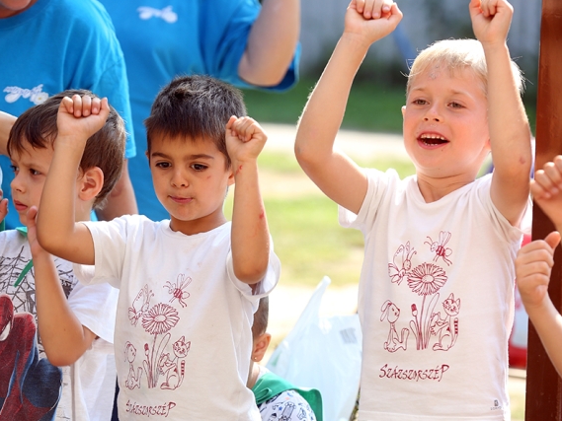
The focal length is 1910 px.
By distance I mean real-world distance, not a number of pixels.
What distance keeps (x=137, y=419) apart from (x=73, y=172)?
0.61 meters

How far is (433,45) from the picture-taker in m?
4.71

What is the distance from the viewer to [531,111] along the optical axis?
81.7 ft

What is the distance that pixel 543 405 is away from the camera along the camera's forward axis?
4.57m

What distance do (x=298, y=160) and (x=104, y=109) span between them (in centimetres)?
51

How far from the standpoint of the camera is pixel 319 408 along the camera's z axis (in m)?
6.06

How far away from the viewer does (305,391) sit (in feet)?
19.7

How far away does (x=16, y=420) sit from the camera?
190 inches

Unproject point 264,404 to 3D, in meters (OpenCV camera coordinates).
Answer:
(-0.05, 0.59, 5.74)

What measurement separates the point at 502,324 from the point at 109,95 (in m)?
1.68

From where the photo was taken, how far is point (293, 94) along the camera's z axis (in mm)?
32155

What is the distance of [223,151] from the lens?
475cm

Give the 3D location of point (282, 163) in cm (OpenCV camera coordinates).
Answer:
(2, -55, 2230)

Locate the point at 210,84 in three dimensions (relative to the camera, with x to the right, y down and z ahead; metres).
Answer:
(-0.18, -0.33, 4.99)

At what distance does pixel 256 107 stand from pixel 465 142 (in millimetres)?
24545

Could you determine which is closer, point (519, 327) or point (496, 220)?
point (496, 220)

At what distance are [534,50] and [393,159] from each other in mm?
10019

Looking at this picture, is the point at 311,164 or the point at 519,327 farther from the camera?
the point at 519,327

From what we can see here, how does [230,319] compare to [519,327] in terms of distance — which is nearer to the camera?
[230,319]

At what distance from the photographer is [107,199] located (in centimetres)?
562

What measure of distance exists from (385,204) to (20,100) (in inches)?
54.4
